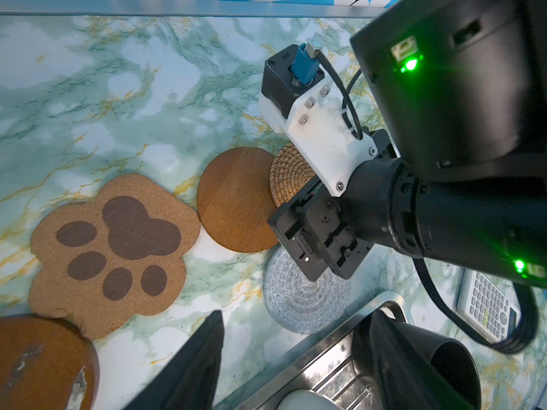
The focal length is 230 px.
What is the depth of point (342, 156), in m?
0.16
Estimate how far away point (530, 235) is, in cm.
8.3
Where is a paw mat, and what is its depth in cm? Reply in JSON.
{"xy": [110, 248], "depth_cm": 19.9}
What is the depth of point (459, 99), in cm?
7.0
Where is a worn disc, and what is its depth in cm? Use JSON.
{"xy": [18, 366], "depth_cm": 16.4}
